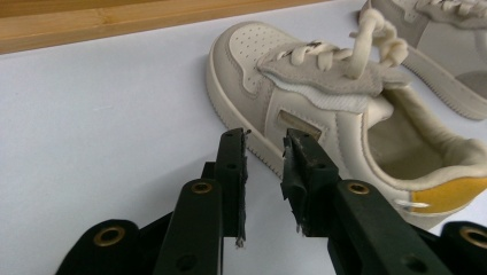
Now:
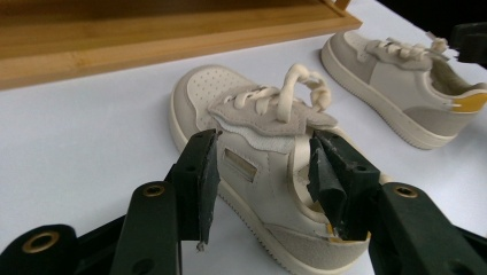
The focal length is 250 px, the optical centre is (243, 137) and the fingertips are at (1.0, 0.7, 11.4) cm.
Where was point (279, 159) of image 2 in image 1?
[351, 120]
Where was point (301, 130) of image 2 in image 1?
[377, 86]
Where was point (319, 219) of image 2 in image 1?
[401, 186]
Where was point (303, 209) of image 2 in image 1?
[381, 175]
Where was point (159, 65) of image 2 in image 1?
[189, 25]
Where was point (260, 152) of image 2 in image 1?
[326, 112]
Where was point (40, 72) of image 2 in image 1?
[67, 30]
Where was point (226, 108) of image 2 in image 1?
[281, 64]
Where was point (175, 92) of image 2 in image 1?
[214, 51]
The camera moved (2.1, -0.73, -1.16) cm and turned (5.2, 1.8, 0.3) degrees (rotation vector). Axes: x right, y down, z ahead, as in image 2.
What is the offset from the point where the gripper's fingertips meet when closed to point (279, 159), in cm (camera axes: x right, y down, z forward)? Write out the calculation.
Same point in image 1: (351, 120)
Lens distortion: small
Corrected for the turn = (351, 120) rotated by (-5.2, -1.8, -0.3) degrees = (342, 142)
Parallax in x = 342 - 279 = 63 px
Pixels from centre = 342 - 243 = 99 px
Depth = (focal length · move right - pixels from centre · move ahead) / parallax = (250 · 2.1 - 99 · (-1.16)) / 63 = (525 - (-114.84)) / 63 = 639.84 / 63 = 10.2 cm
Right of the camera = (x - centre x) · depth / focal length = (279 - 243) · 10.2 / 250 = 1.5 cm
Down from the camera = (y - centre y) · depth / focal length = (159 - 137) · 10.2 / 250 = 0.9 cm
From the fingertips = (right, down, depth) - fingertips = (1.5, 0.9, 10.2) - (1.0, 0.7, 11.4) = (0.5, 0.2, -1.2) cm
If I closed now, would that point be between the fingertips? yes
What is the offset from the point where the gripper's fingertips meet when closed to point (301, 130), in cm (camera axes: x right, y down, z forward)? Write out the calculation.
Same point in image 1: (377, 86)
Lens distortion: small
Corrected for the turn = (377, 86) rotated by (-5.2, -1.8, -0.3) degrees = (365, 109)
Parallax in x = 365 - 301 = 64 px
Pixels from centre = 365 - 243 = 122 px
Depth = (focal length · move right - pixels from centre · move ahead) / parallax = (250 · 2.1 - 122 · (-1.16)) / 64 = (525 - (-141.52)) / 64 = 666.52 / 64 = 10.4 cm
Right of the camera = (x - centre x) · depth / focal length = (301 - 243) · 10.4 / 250 = 2.4 cm
Down from the camera = (y - centre y) · depth / focal length = (130 - 137) · 10.4 / 250 = -0.3 cm
From the fingertips = (right, down, depth) - fingertips = (2.4, -0.3, 10.4) - (1.0, 0.7, 11.4) = (1.4, -1.0, -1.0) cm
If I closed now, would that point be between the fingertips? maybe
